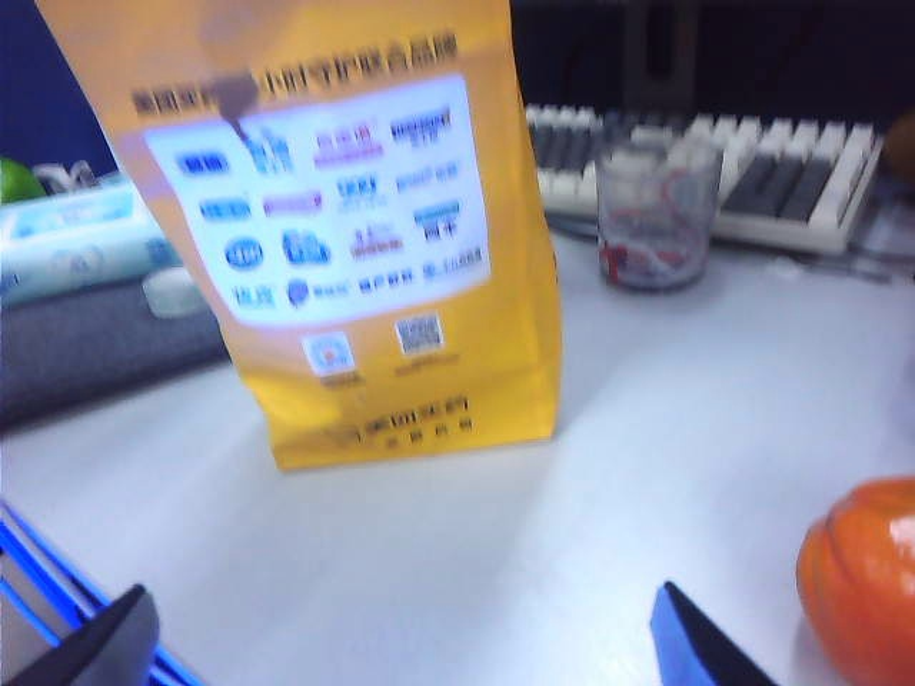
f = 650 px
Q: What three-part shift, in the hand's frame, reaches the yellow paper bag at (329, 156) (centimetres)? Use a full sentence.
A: Head 4.3 cm to the left, 1.7 cm up and 16.9 cm forward.
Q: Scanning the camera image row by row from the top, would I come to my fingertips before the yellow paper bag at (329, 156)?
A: No.
